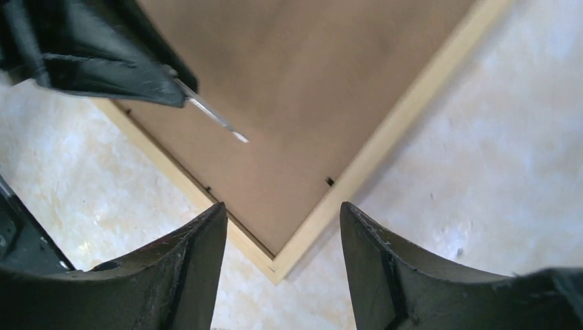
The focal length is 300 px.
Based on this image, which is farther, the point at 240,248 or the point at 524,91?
the point at 240,248

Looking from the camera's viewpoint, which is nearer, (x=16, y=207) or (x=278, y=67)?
(x=278, y=67)

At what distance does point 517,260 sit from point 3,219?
0.562 metres

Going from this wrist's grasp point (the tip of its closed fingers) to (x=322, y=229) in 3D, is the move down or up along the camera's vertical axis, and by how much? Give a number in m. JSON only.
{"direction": "down", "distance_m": 0.030}

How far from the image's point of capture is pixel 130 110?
1.001ft

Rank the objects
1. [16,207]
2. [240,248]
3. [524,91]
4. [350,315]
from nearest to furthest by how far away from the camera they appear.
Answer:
1. [524,91]
2. [350,315]
3. [240,248]
4. [16,207]

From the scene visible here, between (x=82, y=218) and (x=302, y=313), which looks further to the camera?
(x=82, y=218)

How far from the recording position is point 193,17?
0.272m

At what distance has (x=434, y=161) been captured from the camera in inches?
8.40

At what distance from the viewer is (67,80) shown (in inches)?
7.23

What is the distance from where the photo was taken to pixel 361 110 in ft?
0.733

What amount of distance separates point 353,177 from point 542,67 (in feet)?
0.459

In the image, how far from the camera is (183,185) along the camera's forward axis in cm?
28.4

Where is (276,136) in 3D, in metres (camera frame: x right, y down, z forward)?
(-0.013, -0.025, 0.248)

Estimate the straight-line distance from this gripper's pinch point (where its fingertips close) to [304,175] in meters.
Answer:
0.095

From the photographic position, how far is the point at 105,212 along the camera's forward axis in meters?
0.333

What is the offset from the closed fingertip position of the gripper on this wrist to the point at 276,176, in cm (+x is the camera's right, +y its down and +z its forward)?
(-0.9, -1.3, 10.2)

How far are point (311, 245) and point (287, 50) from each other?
162 millimetres

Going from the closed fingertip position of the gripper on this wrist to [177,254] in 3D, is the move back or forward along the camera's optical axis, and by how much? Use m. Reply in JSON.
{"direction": "back", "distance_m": 0.066}

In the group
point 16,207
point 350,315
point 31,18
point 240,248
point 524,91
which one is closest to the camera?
point 31,18

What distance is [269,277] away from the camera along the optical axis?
0.252 m

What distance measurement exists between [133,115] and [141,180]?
0.067 metres

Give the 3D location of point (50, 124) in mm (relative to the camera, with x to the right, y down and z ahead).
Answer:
(-294, -52, 358)

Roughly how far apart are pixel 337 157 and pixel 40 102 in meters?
0.377

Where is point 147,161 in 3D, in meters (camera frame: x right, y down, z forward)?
(-0.150, -0.005, 0.307)

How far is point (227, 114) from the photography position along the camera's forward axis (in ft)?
0.865
